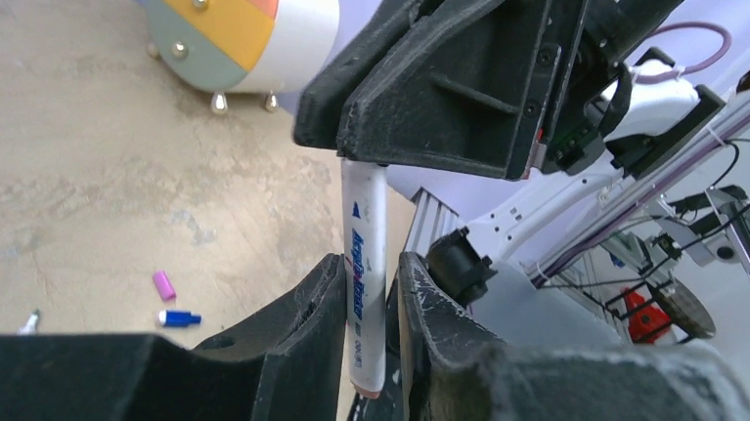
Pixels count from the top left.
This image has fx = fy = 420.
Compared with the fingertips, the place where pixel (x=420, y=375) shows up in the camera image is lower.
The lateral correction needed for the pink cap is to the left.
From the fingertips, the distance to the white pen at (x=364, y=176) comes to 5.1cm.
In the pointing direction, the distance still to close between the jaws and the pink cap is 12.5cm.
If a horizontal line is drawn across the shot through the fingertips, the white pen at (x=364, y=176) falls above it.
